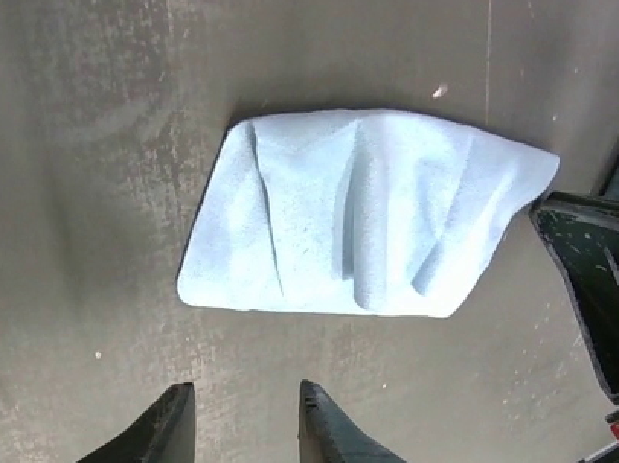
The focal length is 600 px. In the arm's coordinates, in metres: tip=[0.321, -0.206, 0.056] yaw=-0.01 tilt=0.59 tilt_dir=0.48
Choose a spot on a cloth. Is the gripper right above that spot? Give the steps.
Cloth: at (336, 210)
Where the gripper would land: (176, 318)
Error right in the image: about 0.056 m
Error up in the image: about 0.023 m
Image right, in the arm's axes = (cos(yaw), sin(yaw)) = (cos(-0.01), sin(-0.01)) = (1.000, -0.010)
Image up, in the arm's axes = (-sin(yaw), cos(yaw)) = (0.010, 1.000)
Move = error right * image right + error up * image up = 0.056 * (1.000, -0.010) + 0.023 * (0.010, 1.000) = (0.056, 0.022) m
Goal = tip + move = (0.321, -0.206) + (0.056, 0.022) = (0.377, -0.184) m
Distance to move = sqrt(0.056^2 + 0.022^2) = 0.060 m
Lined up (within 0.02 m)? 0.060 >= 0.02, so no
